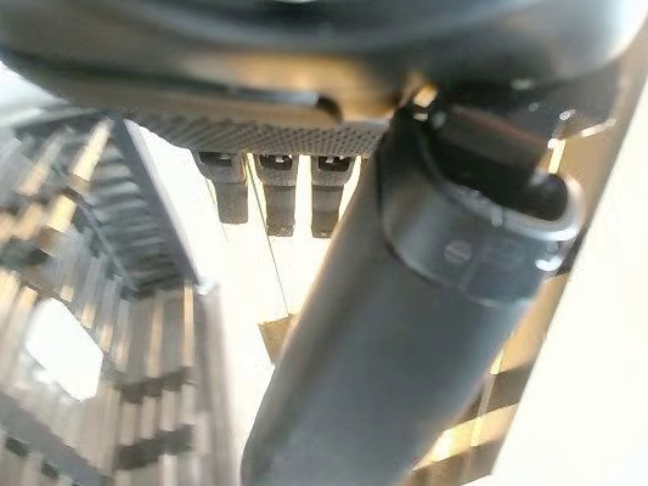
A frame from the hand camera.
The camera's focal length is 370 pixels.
Comparing how far the point at (407, 113) and the point at (315, 458) are from the camera, the farther is the point at (315, 458).
Comparing how far the point at (212, 130) and the point at (328, 82) are from the camera, the farther is the point at (212, 130).
The depth of the point at (475, 359) is 6.1 centimetres.
The straight-line distance between the point at (328, 82) and the point at (468, 134) is 2.2 centimetres.
The point at (468, 134) lies at roughly 5.4 centimetres from the camera.
The segment joining the point at (407, 113) and the point at (315, 458) has a length of 7.1 centimetres.
From the lens, the point at (527, 18) is about 4.5 centimetres away.
